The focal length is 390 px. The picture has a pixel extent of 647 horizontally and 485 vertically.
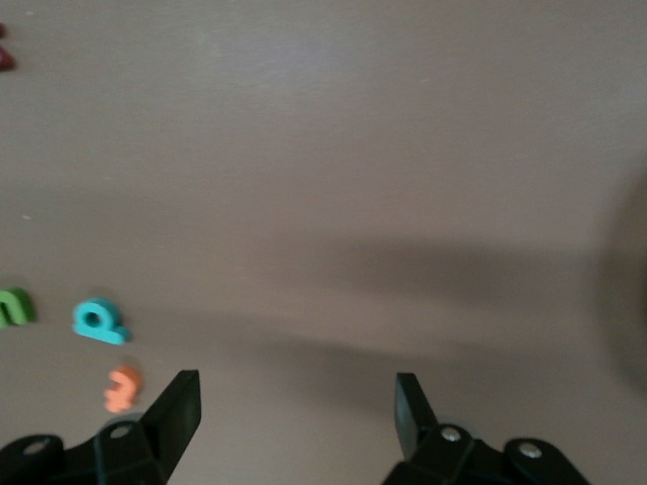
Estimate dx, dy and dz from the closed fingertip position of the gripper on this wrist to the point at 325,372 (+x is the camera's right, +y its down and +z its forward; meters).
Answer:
(0.010, 0.020, 0.078)

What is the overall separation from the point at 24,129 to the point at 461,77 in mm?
247

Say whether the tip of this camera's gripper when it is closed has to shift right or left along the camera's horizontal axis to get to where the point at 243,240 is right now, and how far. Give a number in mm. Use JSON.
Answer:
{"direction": "left", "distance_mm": 38}

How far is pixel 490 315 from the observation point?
0.223m

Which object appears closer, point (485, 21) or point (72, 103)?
point (485, 21)

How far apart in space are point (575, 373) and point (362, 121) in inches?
7.46

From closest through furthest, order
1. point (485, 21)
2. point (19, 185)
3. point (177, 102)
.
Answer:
1. point (485, 21)
2. point (177, 102)
3. point (19, 185)

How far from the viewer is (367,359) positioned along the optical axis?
0.237m

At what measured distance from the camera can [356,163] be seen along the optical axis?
212 mm

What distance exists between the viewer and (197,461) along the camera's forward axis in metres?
0.266

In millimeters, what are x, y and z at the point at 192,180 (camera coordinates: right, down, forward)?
(-76, -36, 223)

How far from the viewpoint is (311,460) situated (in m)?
0.257

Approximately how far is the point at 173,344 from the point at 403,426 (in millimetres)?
169

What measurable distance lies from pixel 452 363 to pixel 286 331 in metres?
0.101

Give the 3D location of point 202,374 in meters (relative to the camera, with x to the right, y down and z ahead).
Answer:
(-0.079, 0.084, 0.251)

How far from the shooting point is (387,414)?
0.244m

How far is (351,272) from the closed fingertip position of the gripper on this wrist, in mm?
80

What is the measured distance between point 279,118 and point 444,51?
91 mm

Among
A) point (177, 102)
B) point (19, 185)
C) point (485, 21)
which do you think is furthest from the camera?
point (19, 185)

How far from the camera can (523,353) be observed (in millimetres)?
226

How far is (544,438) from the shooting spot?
23.7cm

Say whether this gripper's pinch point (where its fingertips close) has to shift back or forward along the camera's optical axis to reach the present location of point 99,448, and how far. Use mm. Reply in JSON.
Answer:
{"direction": "back", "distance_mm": 60}

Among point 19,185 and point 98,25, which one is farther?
point 19,185

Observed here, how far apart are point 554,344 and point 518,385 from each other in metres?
0.033

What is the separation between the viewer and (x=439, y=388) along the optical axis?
9.31 inches

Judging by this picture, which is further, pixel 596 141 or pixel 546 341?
pixel 546 341

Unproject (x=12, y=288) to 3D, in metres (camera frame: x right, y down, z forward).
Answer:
(-0.201, 0.028, 0.248)
